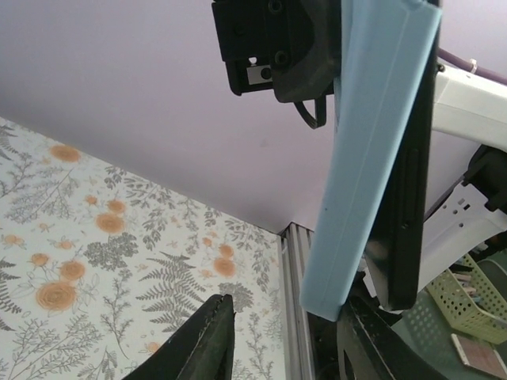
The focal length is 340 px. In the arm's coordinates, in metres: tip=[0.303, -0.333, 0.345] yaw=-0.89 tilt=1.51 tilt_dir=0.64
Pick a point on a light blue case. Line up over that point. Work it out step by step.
Light blue case: at (388, 27)
Going straight down, the gripper lands at: (286, 312)
Offset right in the image ~ -0.021 m (measured in the arm's xy plane; from this camera angle, the point appears right of the landing spot)
Offset up in the image ~ -0.004 m
Image right, in the arm's axes = (cos(yaw), sin(yaw)) = (cos(-0.89), sin(-0.89)) = (0.629, -0.777)
Image up, in the arm's axes = (-sin(yaw), cos(yaw)) = (0.777, 0.629)
Move = offset right * image right + offset up * image up = -0.021 * (0.629, -0.777) + (-0.004) * (0.777, 0.629) = (-0.016, 0.014) m
Target = tip + move = (0.303, -0.333) + (-0.016, 0.014) = (0.287, -0.319) m
Distance to move = sqrt((-0.016)**2 + 0.014**2) = 0.021 m
Lined up before moving (within 0.02 m)? 0.021 >= 0.02, so no
